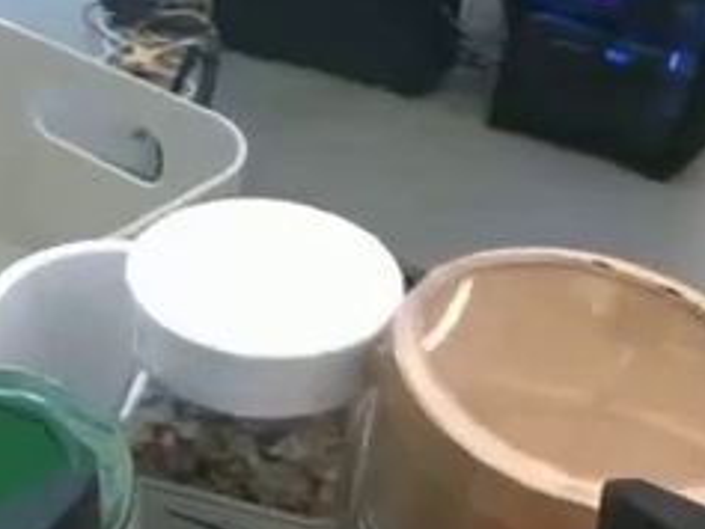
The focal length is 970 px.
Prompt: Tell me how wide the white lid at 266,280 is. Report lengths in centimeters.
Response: 4.0 cm

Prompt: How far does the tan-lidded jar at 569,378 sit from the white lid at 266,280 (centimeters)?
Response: 4.9 cm

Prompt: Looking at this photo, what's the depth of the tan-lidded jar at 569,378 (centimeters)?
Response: 13.6 cm

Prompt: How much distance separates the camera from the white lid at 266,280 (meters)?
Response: 0.155 m

